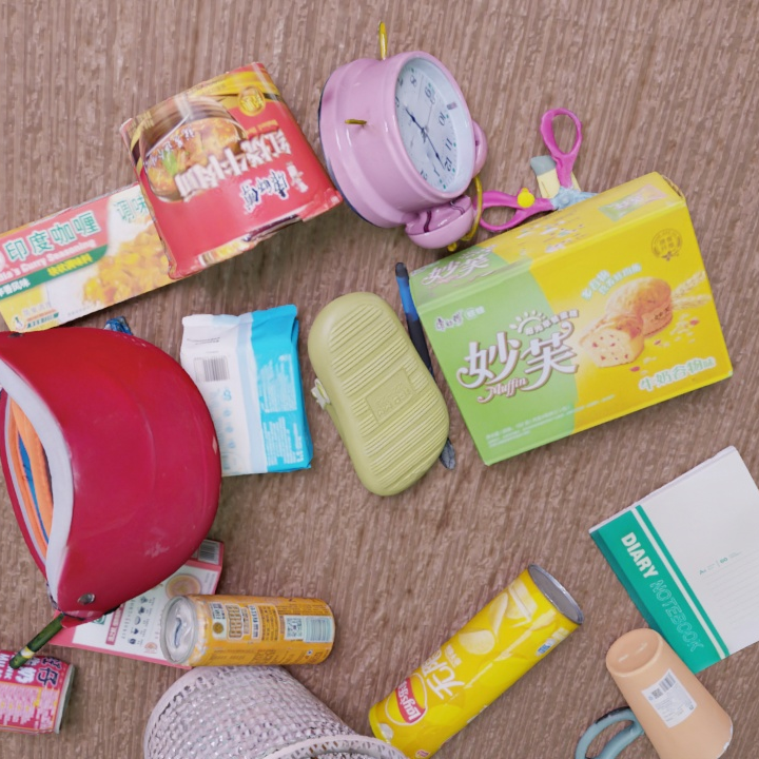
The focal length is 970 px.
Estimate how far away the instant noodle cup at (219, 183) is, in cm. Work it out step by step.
Edge pixels: (145, 202), (301, 128)
Actual size ≈ 11.9 cm
Size in pixels = √((301 - 145)² + (202 - 128)²) = 173 px
Distance = focal length · actual size / size in pixels = 970 · 11.9 / 173 = 66.7 cm
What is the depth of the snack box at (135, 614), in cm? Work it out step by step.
Edge pixels: (53, 645), (218, 542)
Actual size ≈ 16.9 cm
Size in pixels = √((218 - 53)² + (645 - 542)²) = 195 px
Distance = focal length · actual size / size in pixels = 970 · 16.9 / 195 = 84.1 cm
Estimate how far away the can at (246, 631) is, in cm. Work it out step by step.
Edge pixels: (161, 631), (335, 631)
Actual size ≈ 14.8 cm
Size in pixels = 335 - 161 = 174 px
Distance = focal length · actual size / size in pixels = 970 · 14.8 / 174 = 82.5 cm
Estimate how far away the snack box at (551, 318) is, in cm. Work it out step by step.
Edge pixels: (439, 365), (705, 268)
Actual size ≈ 22.0 cm
Size in pixels = √((705 - 439)² + (365 - 268)²) = 283 px
Distance = focal length · actual size / size in pixels = 970 · 22.0 / 283 = 75.4 cm
